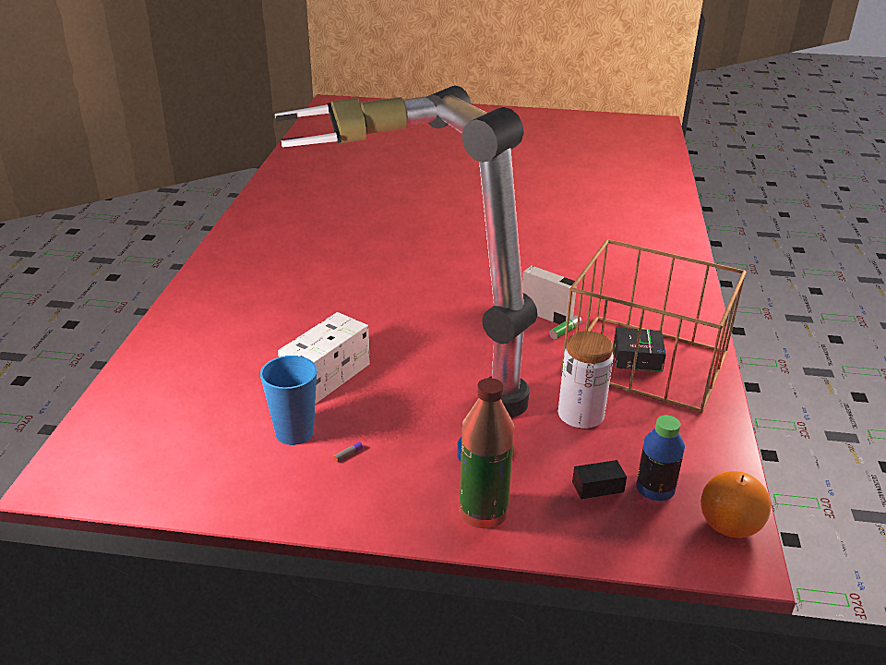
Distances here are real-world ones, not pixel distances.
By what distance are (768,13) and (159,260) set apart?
3720 mm

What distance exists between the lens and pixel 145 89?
10.860 ft

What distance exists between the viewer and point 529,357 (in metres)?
1.442

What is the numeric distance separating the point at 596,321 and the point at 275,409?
1.975 ft

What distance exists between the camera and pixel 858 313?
9.239 feet

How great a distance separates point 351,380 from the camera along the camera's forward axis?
1.383 meters

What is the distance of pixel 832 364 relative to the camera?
2.582m

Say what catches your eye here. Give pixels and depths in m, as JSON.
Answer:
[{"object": "cup", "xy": [291, 401], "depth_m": 1.201}, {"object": "block", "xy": [599, 479], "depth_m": 1.164}]

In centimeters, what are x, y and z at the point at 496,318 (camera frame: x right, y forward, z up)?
(7.3, 122.8, 2.0)

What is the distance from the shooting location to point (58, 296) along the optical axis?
2.830m

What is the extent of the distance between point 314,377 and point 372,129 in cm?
43.1

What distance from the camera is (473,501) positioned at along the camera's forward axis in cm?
110.6

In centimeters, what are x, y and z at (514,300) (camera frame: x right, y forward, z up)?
(9.8, 121.9, 4.4)

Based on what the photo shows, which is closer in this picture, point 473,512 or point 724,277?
point 473,512

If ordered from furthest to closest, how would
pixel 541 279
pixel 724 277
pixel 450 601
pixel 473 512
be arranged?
pixel 724 277
pixel 541 279
pixel 473 512
pixel 450 601

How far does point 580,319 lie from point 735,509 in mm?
511

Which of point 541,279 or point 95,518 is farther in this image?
point 541,279

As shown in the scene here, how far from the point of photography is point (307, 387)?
1.202 m
